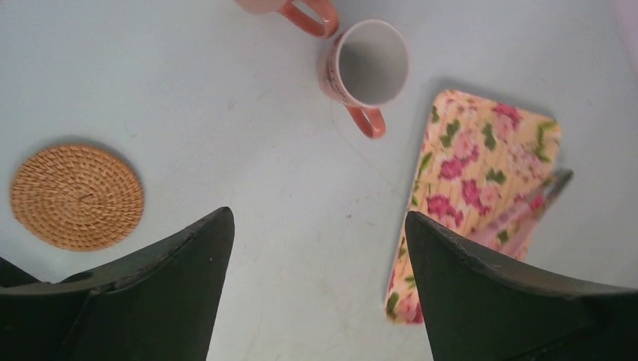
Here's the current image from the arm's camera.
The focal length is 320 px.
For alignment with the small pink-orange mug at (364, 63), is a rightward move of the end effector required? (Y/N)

Y

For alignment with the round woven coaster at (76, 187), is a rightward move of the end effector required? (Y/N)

N

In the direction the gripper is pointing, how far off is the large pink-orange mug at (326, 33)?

Approximately 175 mm.

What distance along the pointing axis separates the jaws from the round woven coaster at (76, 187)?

The round woven coaster at (76, 187) is 96 mm ahead.

